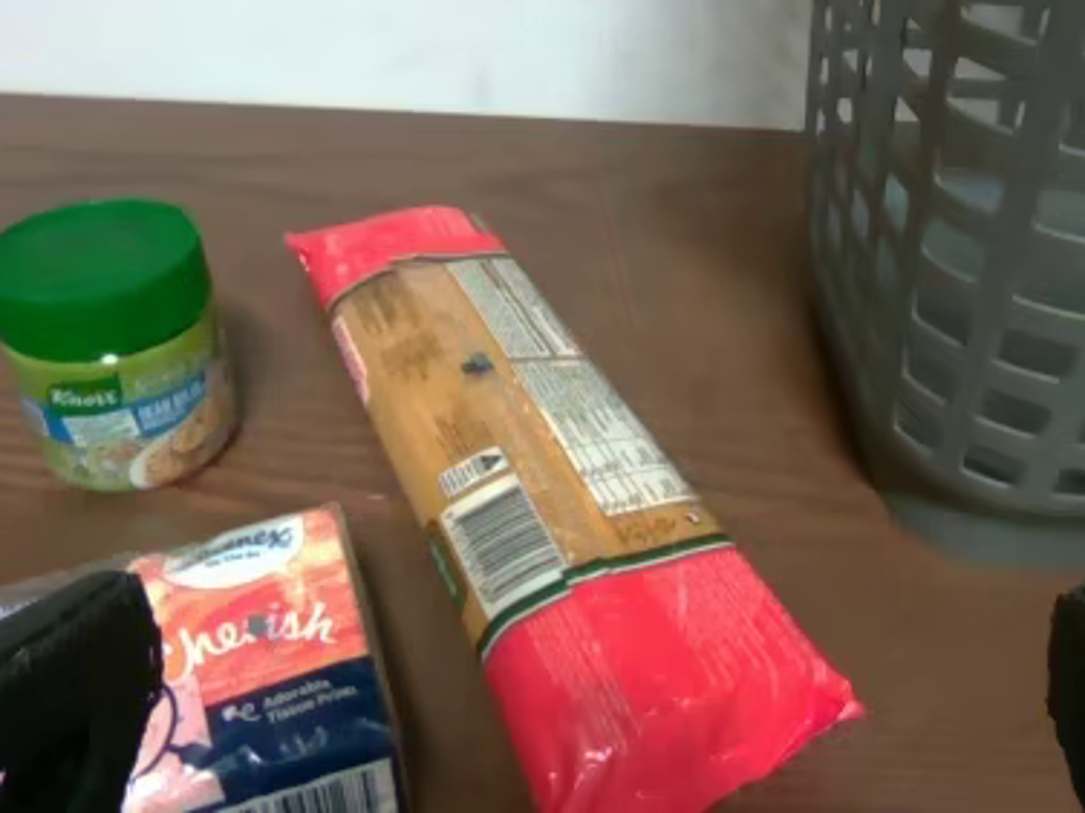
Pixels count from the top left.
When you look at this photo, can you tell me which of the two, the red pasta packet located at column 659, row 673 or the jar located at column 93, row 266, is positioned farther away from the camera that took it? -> the jar
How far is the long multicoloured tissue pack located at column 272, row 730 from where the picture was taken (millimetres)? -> 201 millimetres
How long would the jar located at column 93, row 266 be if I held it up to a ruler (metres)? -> 0.098 metres
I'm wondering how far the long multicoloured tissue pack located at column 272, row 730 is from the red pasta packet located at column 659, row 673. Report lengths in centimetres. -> 9.4 centimetres
